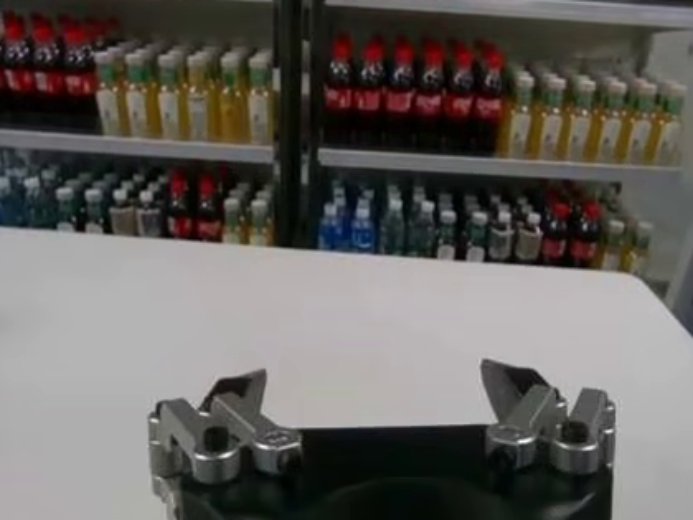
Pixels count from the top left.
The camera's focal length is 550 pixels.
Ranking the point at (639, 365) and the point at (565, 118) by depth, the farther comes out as the point at (565, 118).
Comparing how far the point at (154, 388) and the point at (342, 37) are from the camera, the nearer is the point at (154, 388).
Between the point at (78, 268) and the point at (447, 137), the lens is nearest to the point at (78, 268).
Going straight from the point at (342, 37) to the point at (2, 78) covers 81 cm.
